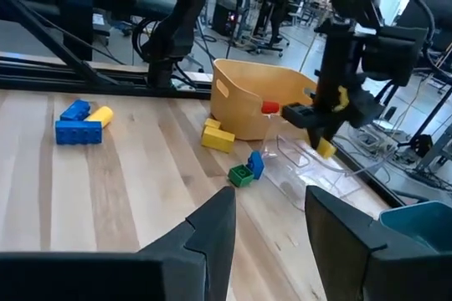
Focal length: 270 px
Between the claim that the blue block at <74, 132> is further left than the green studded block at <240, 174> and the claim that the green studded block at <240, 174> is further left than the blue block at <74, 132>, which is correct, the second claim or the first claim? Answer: the first claim
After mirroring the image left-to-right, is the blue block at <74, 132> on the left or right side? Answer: right
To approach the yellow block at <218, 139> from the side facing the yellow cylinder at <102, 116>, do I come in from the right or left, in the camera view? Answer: left
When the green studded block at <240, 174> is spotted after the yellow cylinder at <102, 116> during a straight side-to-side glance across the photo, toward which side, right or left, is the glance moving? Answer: right
